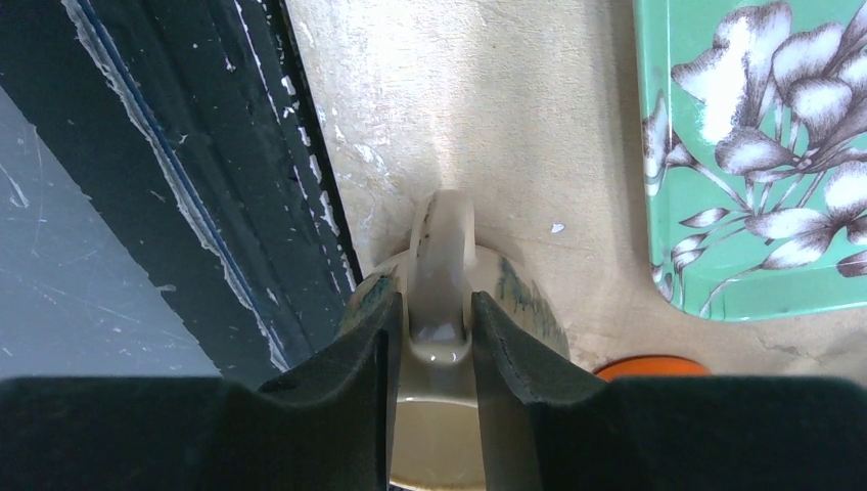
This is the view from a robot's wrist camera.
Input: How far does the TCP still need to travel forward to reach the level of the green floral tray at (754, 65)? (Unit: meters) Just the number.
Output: 0.06
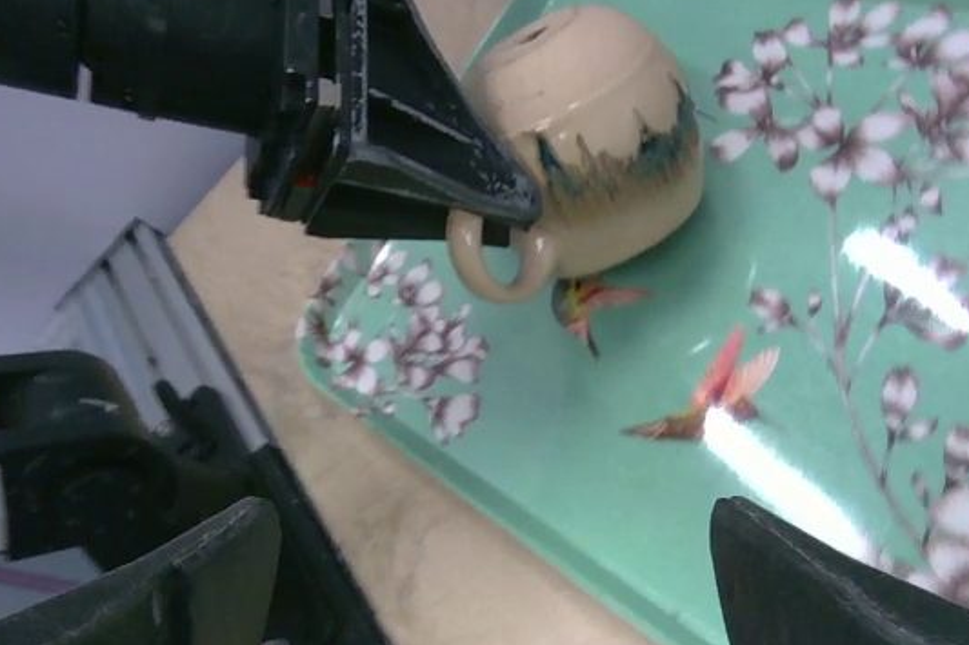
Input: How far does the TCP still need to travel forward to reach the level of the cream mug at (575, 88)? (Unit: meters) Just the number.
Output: 0.20
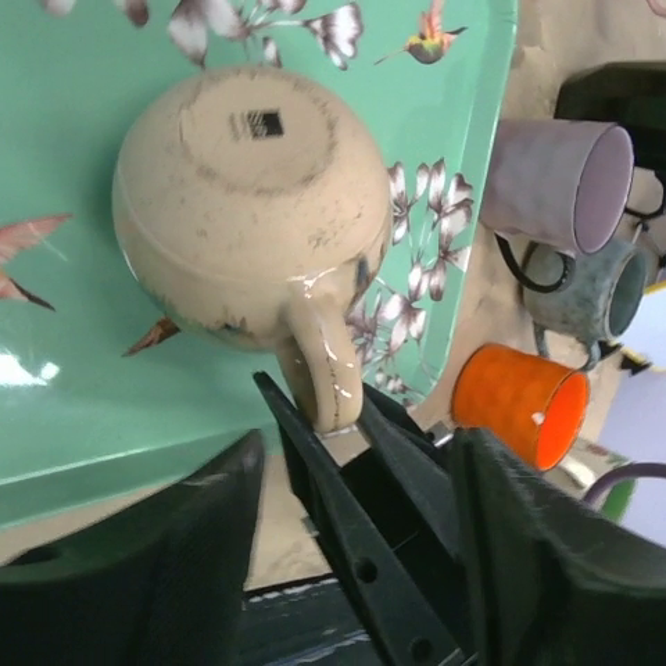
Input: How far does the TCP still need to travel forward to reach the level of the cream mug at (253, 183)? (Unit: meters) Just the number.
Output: 0.08
